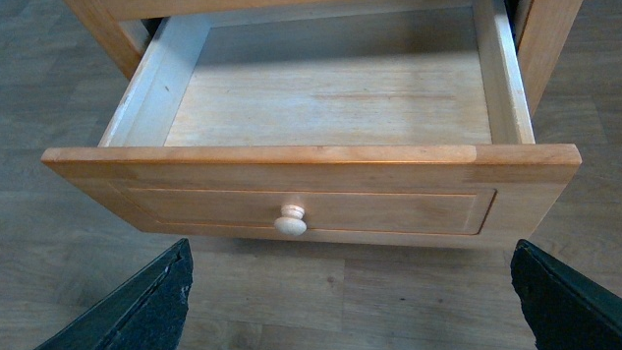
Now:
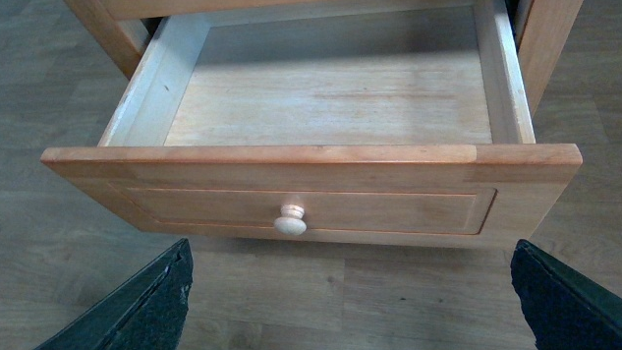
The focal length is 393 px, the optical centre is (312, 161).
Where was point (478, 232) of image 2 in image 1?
[477, 232]
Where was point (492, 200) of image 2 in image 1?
[492, 200]
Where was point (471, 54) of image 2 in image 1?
[470, 55]
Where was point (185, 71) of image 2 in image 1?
[185, 71]
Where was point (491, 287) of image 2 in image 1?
[491, 287]
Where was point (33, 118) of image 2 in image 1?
[33, 118]
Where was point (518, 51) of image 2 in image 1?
[517, 52]
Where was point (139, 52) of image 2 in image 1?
[139, 53]
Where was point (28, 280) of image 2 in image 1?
[28, 281]
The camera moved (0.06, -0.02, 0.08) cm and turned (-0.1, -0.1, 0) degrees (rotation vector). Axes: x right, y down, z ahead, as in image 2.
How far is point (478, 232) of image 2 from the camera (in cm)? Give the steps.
In image 1: (477, 232)
Lens distortion: small
Without the rotation = (477, 232) rotated by (0.1, 0.1, 0) degrees = (478, 231)
Disparity in y = 231 - 232 = -1 px, too small to triangulate
Depth ≈ 30.4 cm
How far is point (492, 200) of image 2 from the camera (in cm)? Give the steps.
In image 1: (492, 200)
Lens distortion: small
Without the rotation = (492, 200) rotated by (0.1, 0.1, 0) degrees = (493, 199)
Disparity in x = 493 - 492 = 1 px, too small to triangulate
Depth ≈ 25.7 cm
